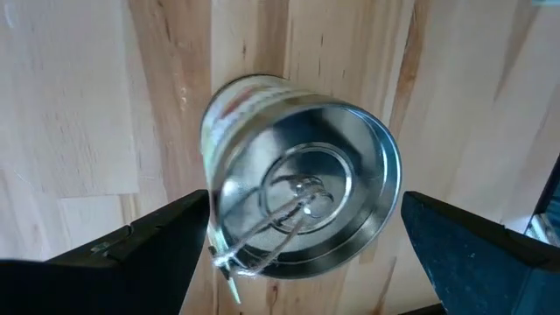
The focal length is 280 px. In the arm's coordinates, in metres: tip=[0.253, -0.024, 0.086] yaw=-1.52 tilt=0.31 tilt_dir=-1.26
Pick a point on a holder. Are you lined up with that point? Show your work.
Holder: pixel (302, 197)
Going straight down, the gripper lands at: (303, 204)
Error right in the picture ≈ -0.001 m
Error up in the picture ≈ 0.004 m
Picture right, in the arm's axes = (cos(yaw), sin(yaw)) = (cos(-1.52), sin(-1.52)) = (0.051, -0.999)
Picture up, in the arm's axes = (-sin(yaw), cos(yaw)) = (0.999, 0.051)
Move = error right · picture right + error up · picture up = -0.001 · (0.051, -0.999) + 0.004 · (0.999, 0.051) = (0.004, 0.001) m
New position = tip + move = (0.253, -0.024) + (0.004, 0.001) = (0.257, -0.023) m
Length of the move = √(0.004² + 0.001²) = 0.004 m
Lined up (within 0.02 m)? 0.004 < 0.02, so yes
